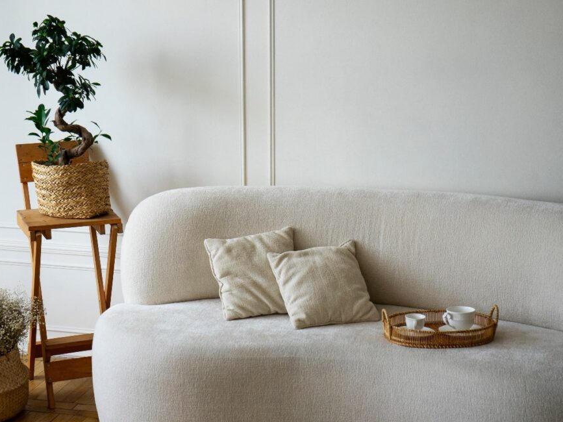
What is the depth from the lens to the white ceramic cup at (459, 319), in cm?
233.4
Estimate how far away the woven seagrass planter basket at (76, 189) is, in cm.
292.8
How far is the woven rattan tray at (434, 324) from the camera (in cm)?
230.1
